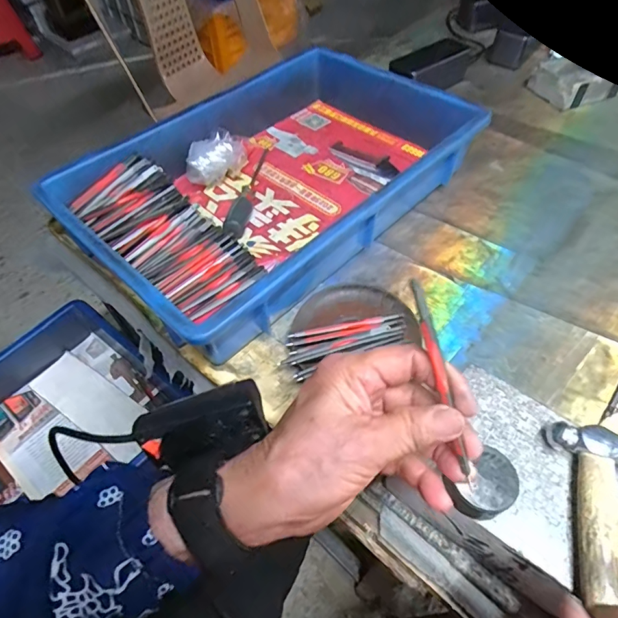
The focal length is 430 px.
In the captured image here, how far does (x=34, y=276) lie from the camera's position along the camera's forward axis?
1.084m

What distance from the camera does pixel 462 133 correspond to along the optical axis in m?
0.455

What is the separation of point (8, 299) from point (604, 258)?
125.6 centimetres

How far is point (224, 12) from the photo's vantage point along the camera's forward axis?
1.574 m

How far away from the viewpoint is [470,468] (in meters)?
0.221

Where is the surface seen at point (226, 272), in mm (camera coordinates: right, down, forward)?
(-85, -38, 443)

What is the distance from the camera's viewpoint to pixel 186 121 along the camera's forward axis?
0.494 meters

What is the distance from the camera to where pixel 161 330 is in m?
0.411

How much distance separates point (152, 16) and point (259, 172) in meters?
0.548

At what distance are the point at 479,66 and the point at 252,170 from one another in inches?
18.34

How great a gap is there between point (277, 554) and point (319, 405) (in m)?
0.287

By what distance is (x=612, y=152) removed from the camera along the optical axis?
0.566 metres

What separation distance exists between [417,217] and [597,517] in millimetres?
347

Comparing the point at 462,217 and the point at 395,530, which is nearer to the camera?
the point at 395,530

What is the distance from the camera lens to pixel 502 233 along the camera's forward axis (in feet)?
1.561

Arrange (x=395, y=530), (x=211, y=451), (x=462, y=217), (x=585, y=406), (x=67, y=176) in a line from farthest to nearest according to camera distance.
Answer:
(x=462, y=217), (x=67, y=176), (x=585, y=406), (x=395, y=530), (x=211, y=451)

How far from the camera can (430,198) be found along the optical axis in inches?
20.43

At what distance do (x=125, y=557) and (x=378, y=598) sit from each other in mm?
683

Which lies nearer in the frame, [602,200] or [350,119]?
[602,200]

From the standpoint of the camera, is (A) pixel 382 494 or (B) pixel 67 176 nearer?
(A) pixel 382 494

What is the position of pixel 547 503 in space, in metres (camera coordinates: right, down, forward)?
(0.142, 0.116, 0.255)

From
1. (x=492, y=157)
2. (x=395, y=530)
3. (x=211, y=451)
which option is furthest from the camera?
(x=492, y=157)

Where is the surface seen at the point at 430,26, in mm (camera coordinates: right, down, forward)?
(234, -547, 831)
